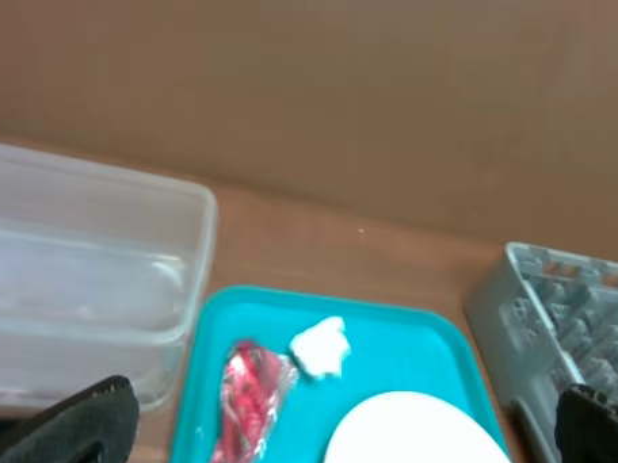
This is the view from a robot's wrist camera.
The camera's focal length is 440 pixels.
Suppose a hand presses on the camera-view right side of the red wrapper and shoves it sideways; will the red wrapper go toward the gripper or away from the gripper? Away from the gripper
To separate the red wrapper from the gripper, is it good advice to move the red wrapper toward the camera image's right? No
